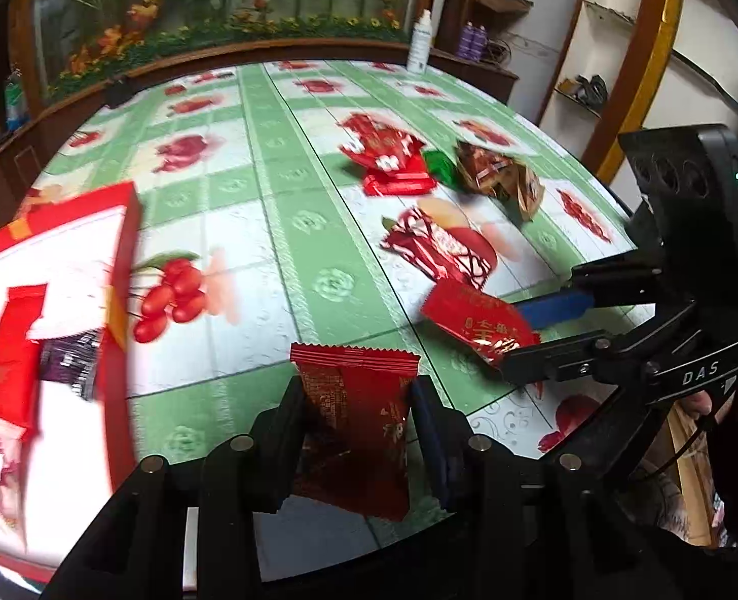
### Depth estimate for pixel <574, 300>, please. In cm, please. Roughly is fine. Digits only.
15

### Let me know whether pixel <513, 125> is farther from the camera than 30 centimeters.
yes

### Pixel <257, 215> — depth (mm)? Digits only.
211

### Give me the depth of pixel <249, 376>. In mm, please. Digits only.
141

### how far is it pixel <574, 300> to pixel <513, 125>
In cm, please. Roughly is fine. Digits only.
46

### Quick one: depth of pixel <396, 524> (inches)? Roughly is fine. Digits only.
4

